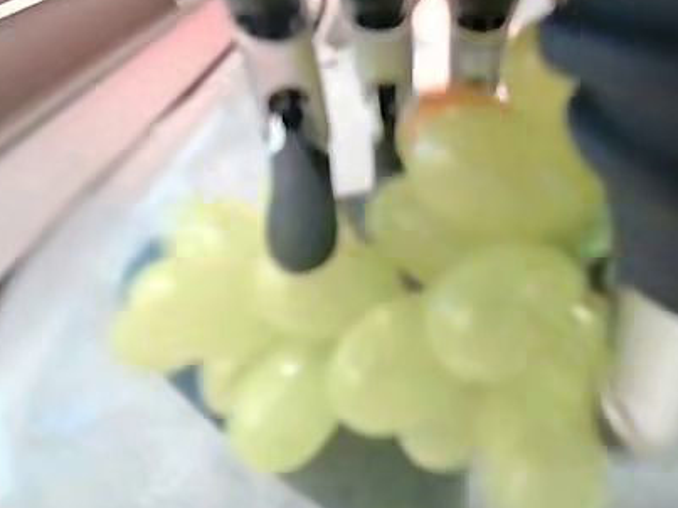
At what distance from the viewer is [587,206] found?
0.108 meters

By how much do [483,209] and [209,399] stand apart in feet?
0.313

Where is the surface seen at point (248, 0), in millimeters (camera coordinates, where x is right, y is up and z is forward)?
(-17, 48, 105)

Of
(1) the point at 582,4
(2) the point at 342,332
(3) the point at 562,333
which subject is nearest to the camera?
(1) the point at 582,4

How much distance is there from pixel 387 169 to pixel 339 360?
61 millimetres

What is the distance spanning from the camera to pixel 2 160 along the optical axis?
136.2 cm

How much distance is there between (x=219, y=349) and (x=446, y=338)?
0.219 feet

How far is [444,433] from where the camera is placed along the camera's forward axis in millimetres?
117

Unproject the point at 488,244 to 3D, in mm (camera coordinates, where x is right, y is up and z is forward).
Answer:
(33, 2, 115)

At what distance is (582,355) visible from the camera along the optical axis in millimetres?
102

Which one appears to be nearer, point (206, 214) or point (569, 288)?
point (569, 288)

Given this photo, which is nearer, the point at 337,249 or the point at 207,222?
the point at 337,249

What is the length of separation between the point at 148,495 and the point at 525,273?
0.676 m

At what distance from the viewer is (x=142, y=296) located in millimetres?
153

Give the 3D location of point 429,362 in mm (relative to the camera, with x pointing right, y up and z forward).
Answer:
(19, -24, 112)

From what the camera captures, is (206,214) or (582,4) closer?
(582,4)

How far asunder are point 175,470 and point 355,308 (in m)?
0.632

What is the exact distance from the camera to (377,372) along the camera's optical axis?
0.370ft

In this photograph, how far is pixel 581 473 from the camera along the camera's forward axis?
0.325 ft

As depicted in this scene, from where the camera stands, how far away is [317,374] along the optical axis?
0.442ft

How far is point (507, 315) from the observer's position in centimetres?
10.2

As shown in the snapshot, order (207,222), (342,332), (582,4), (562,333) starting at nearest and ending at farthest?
1. (582,4)
2. (562,333)
3. (342,332)
4. (207,222)

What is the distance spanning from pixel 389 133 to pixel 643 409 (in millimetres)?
98
